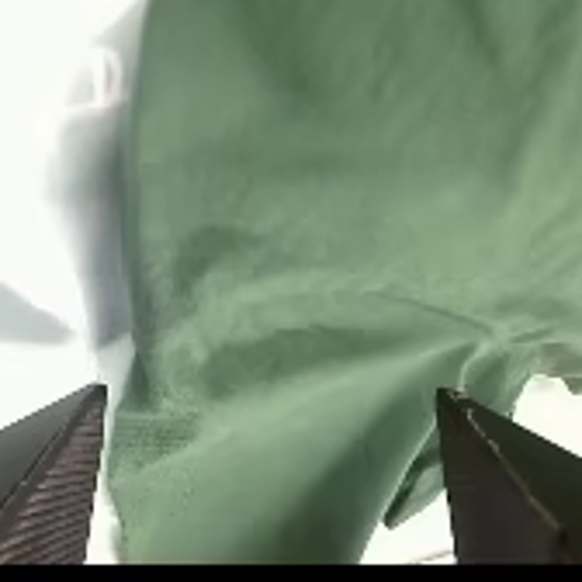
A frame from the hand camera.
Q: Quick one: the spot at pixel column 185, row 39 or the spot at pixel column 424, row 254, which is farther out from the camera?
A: spot at pixel column 424, row 254
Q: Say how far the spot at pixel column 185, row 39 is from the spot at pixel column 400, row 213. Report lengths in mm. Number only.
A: 95
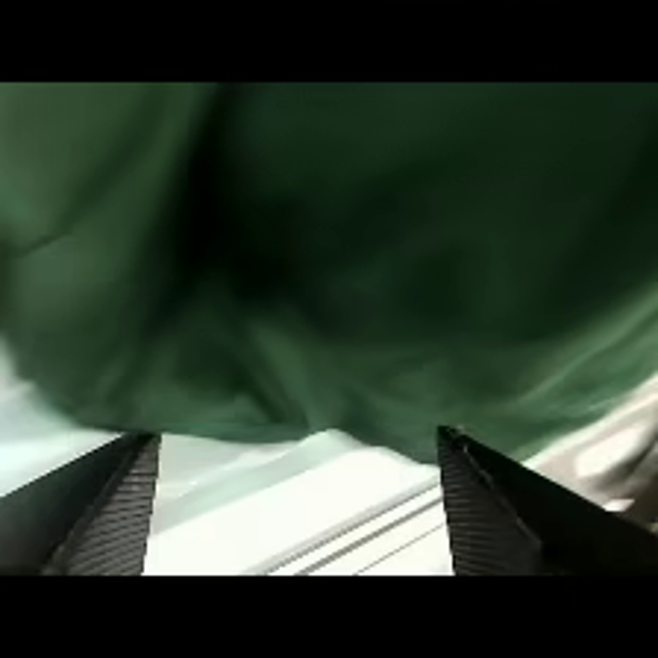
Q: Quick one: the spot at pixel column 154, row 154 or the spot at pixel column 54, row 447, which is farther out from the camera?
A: spot at pixel column 54, row 447
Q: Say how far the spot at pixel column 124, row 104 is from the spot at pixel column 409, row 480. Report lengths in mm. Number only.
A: 211
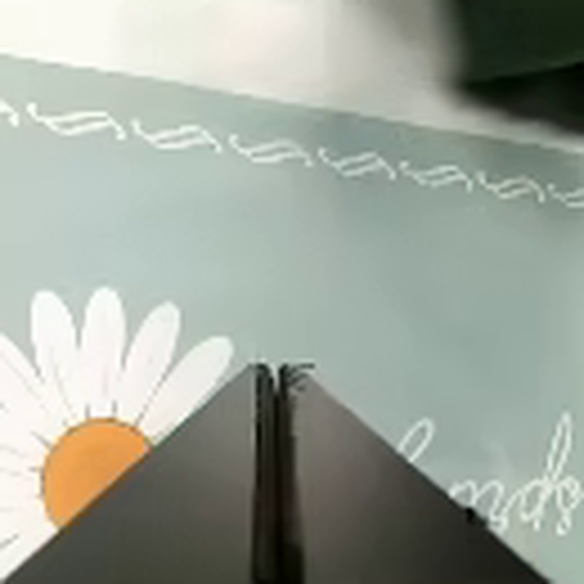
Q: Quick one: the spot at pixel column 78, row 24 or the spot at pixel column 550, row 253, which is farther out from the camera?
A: spot at pixel column 550, row 253
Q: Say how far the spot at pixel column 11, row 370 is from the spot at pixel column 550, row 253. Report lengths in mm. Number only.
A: 216
